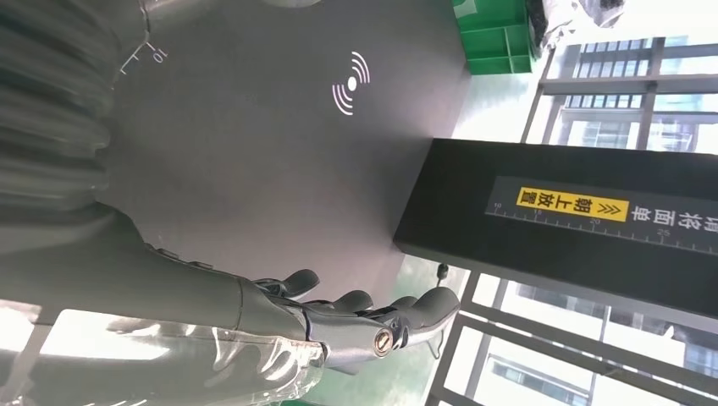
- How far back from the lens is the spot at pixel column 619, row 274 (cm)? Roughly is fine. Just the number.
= 30
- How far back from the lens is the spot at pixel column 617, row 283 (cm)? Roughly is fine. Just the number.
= 29
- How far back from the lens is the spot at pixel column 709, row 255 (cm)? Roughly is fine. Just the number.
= 28
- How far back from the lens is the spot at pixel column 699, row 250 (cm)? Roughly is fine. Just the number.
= 28
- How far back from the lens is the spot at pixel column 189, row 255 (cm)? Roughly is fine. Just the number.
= 22
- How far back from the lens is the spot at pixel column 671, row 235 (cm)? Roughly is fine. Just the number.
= 29
